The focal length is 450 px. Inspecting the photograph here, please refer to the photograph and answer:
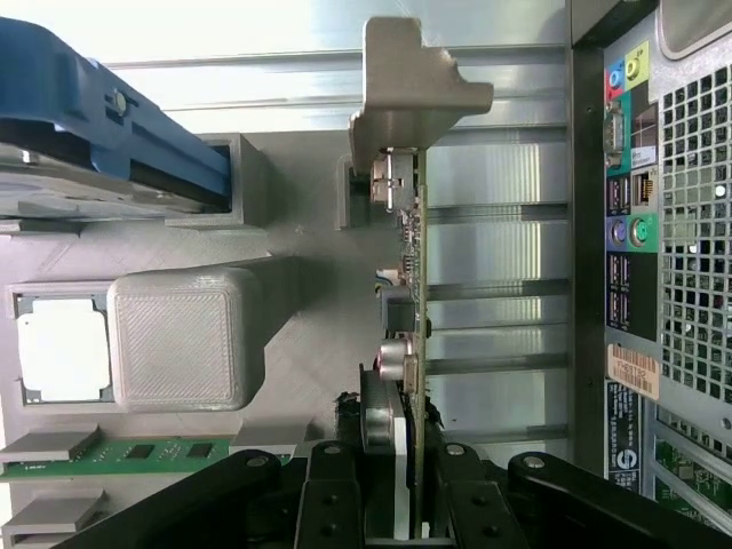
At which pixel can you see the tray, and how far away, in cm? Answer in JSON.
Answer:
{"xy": [310, 356], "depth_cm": 23.0}

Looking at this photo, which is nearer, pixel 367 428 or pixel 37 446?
pixel 367 428

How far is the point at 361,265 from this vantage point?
0.747 ft

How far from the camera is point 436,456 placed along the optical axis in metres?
0.108

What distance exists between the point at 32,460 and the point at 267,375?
0.373 feet

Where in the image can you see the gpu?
[414,286]

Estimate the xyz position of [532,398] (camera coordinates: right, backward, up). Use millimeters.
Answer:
(90, -240, -64)

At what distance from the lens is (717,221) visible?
0.149 m

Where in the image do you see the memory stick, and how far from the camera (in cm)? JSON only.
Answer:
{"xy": [149, 454], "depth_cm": 21.9}

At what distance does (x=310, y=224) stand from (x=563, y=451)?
18.0 cm

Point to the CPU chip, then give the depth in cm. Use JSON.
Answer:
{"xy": [64, 349], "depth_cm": 21.2}

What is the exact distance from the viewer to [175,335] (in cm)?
8.8

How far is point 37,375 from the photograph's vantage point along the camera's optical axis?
0.701ft

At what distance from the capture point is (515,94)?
0.228 meters

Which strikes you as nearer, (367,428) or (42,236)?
(367,428)

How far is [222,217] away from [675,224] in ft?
0.583

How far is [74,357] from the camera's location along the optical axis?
21.2 cm

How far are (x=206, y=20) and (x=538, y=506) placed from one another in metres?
0.249

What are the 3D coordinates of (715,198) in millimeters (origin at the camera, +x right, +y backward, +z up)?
(118, -149, 27)

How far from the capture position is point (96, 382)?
0.214 meters

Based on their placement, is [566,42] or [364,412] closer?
[364,412]
